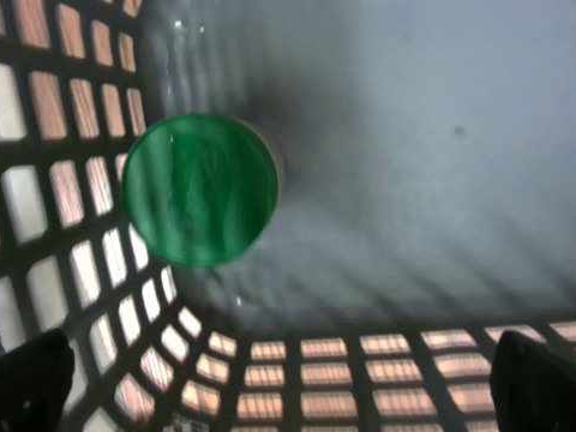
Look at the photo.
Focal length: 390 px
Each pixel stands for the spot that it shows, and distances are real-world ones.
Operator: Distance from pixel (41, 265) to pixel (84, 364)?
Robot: It comes to 4.7 centimeters.
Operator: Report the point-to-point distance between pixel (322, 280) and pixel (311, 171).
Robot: Around 7.1 centimeters.
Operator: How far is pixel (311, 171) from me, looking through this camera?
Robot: Pixel (311, 171) sits about 24.2 centimeters away.
